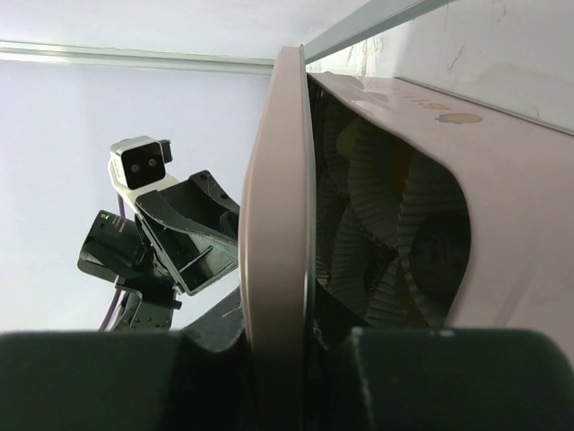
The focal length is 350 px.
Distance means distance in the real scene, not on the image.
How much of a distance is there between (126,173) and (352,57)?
0.226 m

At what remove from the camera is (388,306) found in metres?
0.157

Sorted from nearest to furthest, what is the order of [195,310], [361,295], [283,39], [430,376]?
[430,376] → [361,295] → [283,39] → [195,310]

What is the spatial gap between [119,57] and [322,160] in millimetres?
639

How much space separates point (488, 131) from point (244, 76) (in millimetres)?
726

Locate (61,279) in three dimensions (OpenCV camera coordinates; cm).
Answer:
(-52.9, 14.9, 81.8)

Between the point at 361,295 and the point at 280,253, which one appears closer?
the point at 280,253

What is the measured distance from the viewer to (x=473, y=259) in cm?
6.7

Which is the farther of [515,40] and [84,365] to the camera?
[515,40]

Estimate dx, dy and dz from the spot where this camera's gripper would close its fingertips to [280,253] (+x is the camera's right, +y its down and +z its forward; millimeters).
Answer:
(1, -14, -85)

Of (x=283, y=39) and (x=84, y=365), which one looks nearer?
(x=84, y=365)

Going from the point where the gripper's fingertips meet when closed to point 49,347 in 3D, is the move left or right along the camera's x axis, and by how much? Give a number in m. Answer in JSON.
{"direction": "left", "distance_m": 0.020}

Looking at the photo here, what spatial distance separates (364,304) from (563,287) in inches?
5.43

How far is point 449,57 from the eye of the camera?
0.536ft

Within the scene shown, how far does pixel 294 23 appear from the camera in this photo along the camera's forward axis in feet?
1.319

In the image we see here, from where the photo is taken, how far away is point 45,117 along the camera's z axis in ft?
2.338

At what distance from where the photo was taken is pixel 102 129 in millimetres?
738

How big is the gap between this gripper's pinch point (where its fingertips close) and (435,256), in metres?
0.061

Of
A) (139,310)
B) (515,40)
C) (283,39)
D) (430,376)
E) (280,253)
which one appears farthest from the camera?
(283,39)

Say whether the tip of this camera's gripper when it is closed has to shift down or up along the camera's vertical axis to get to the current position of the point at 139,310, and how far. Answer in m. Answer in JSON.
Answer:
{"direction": "down", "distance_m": 0.085}

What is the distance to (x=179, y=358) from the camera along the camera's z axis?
32 mm

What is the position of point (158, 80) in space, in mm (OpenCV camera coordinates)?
(-267, -285, 729)

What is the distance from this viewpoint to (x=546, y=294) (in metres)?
0.068

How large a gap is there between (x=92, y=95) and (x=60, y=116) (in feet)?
0.262

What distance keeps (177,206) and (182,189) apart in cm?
2.4

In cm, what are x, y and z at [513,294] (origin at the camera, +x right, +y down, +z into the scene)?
(4.5, 1.5, 6.8)

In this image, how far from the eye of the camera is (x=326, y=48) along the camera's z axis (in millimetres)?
383
